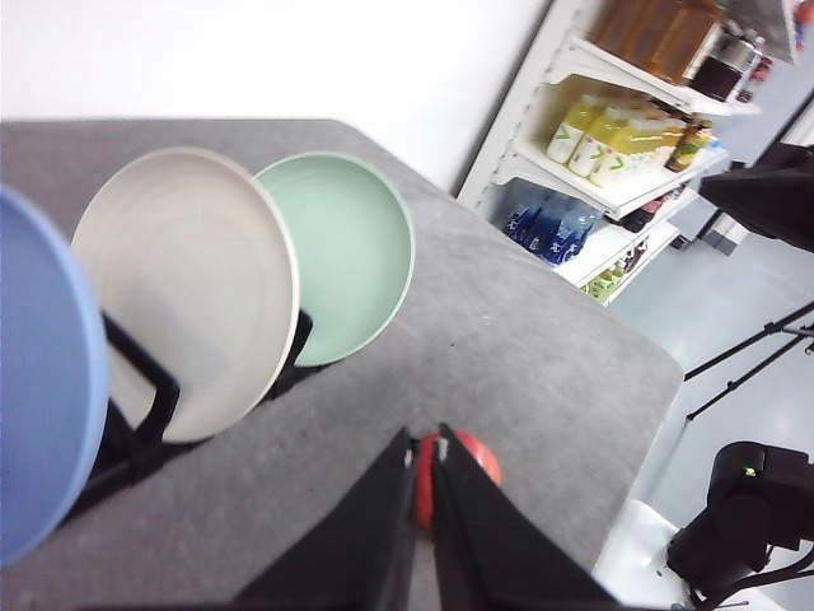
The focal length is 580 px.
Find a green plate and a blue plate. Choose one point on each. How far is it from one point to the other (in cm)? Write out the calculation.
Green plate: pixel (346, 217), depth ≈ 57.0 cm
Blue plate: pixel (52, 334), depth ≈ 30.0 cm
Gap in the image plane ≈ 15.4 cm
Depth gap = 57.0 - 30.0 = 27.0 cm
Distance = √(gap in the image plane² + depth gap²) = √(15.4² + 27.0²) = 31.1 cm
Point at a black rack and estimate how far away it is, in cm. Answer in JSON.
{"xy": [131, 455], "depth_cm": 39.2}
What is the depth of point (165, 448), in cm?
41.8
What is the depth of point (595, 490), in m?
0.602
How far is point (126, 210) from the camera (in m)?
0.450
